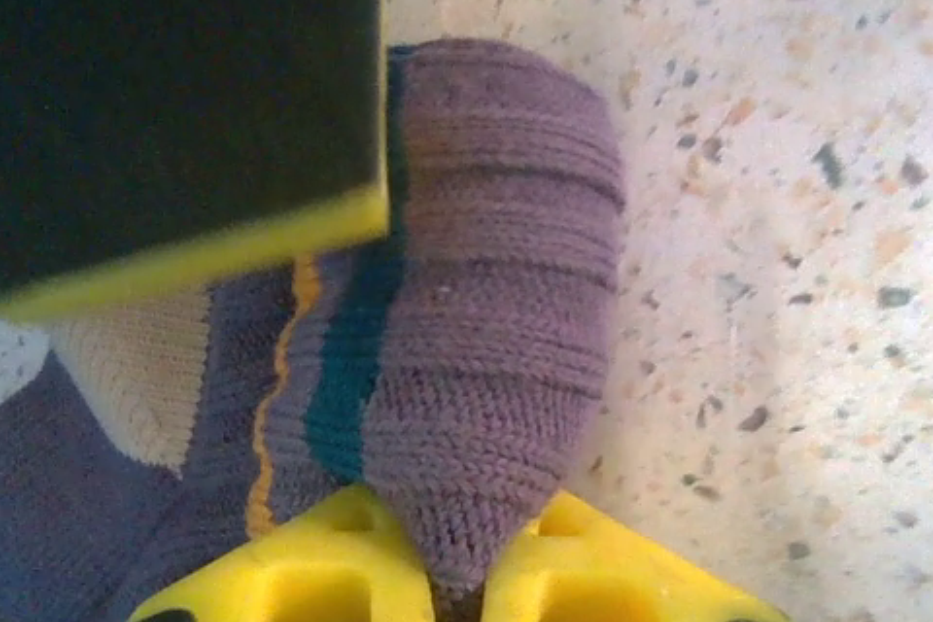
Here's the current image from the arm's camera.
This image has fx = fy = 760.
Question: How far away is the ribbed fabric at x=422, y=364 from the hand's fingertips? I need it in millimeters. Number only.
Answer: 30

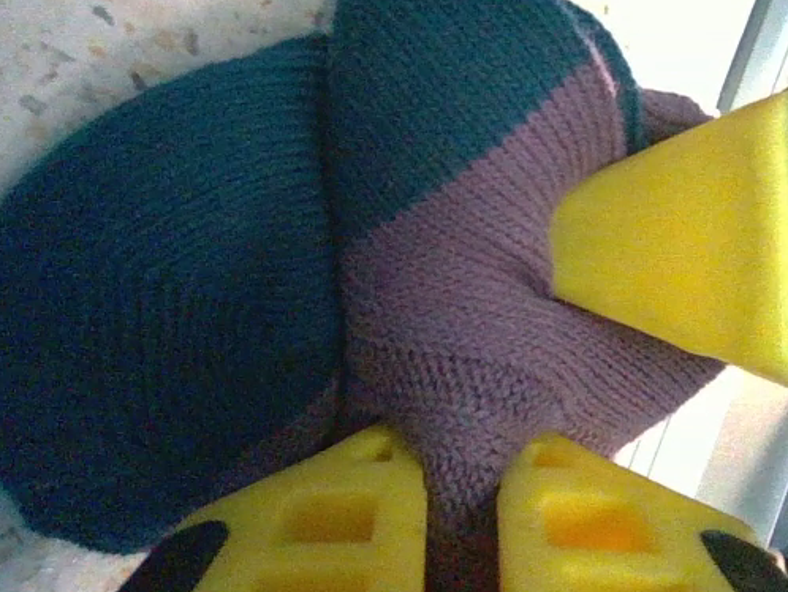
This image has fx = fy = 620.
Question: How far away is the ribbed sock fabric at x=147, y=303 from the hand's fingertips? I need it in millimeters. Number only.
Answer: 50

